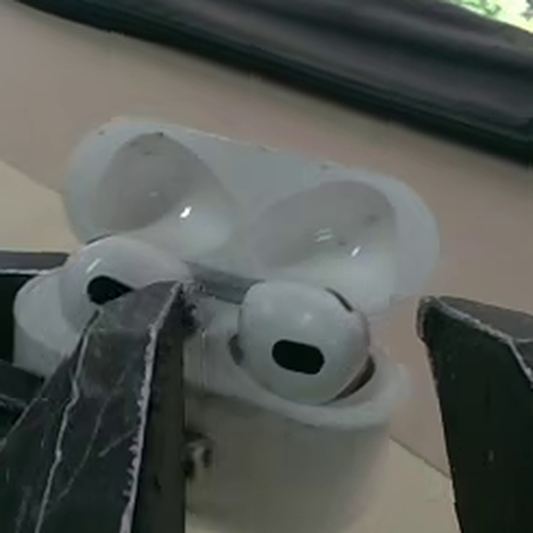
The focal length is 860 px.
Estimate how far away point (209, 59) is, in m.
0.579
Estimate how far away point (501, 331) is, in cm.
8.4
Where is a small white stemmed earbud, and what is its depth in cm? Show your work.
Location: (301, 342)
Endpoints: (238, 329), (367, 357)
Apparent size = sqrt((367 - 238)**2 + (357 - 329)**2) = 132 px
True size ~ 1.8 cm
Distance = focal length * true size / apparent size = 860 * 1.8 / 132 = 11.7 cm
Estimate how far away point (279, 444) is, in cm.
12.0
